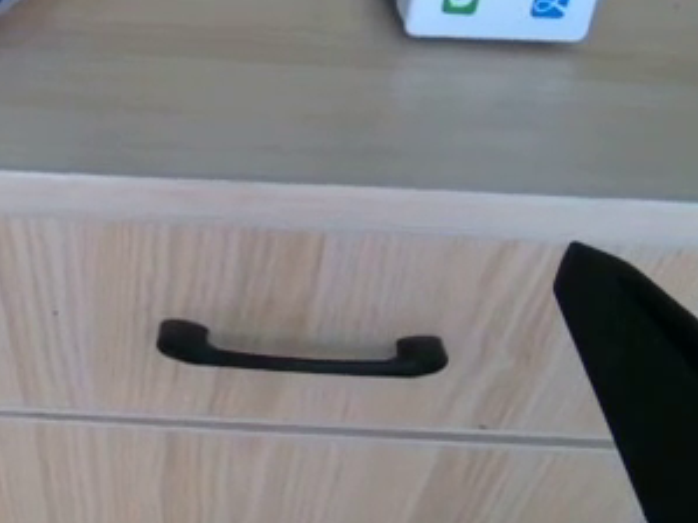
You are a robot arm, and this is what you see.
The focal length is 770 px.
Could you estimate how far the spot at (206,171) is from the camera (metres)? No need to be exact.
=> 0.29
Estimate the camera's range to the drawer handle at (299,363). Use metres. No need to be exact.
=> 0.34
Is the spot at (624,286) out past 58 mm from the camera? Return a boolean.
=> true
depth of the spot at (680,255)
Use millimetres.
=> 343
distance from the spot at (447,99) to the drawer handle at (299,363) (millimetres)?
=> 137
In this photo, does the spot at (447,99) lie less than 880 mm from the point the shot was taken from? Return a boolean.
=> true
